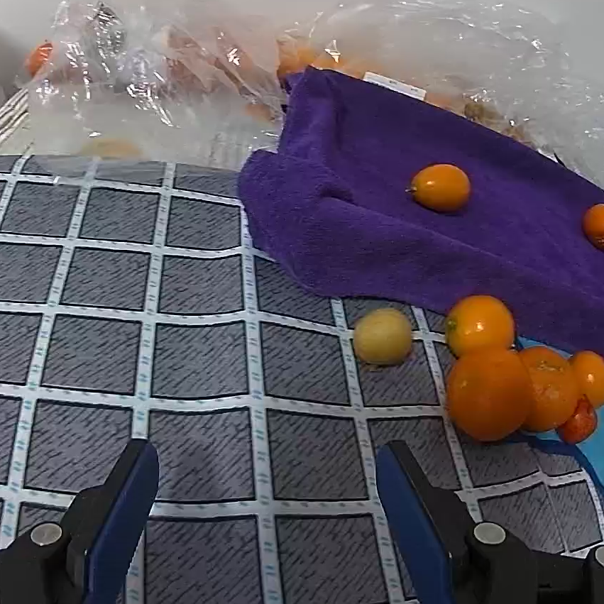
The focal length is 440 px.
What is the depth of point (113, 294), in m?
0.177
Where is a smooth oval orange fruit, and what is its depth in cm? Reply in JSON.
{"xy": [485, 386], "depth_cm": 15.2}
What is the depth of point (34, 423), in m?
0.137
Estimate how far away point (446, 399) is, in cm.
16.7
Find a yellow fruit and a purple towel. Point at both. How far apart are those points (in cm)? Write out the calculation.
Yellow fruit: pixel (382, 334), depth ≈ 17.2 cm
Purple towel: pixel (328, 203), depth ≈ 17.6 cm
Difference across the image ≈ 5.9 cm
Depth difference = 17.6 - 17.2 = 0.4 cm
Straight-line distance = √(difference across the image² + depth difference²) = √(5.9² + 0.4²) = 5.9 cm
